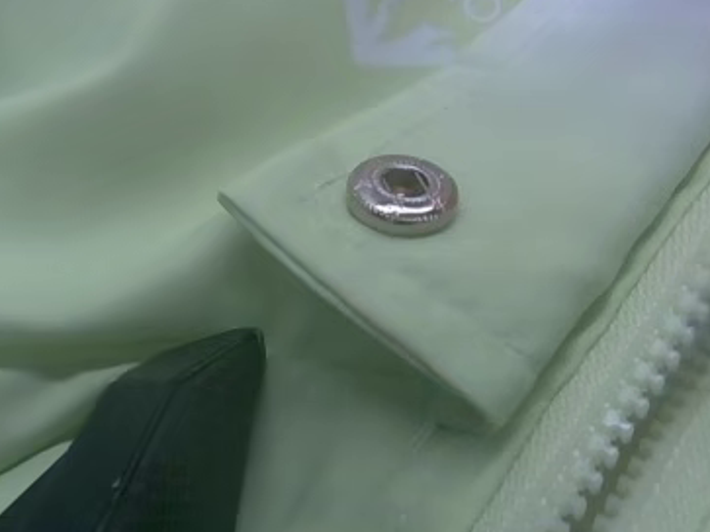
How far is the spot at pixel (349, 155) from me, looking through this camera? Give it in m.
0.096 m

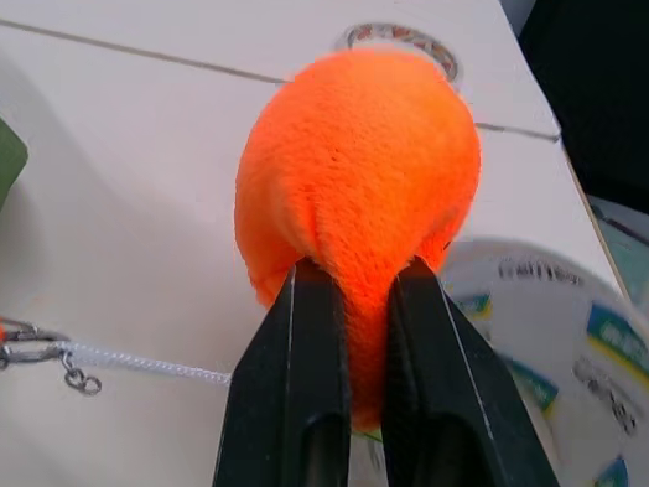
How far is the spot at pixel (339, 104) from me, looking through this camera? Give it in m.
0.085 m

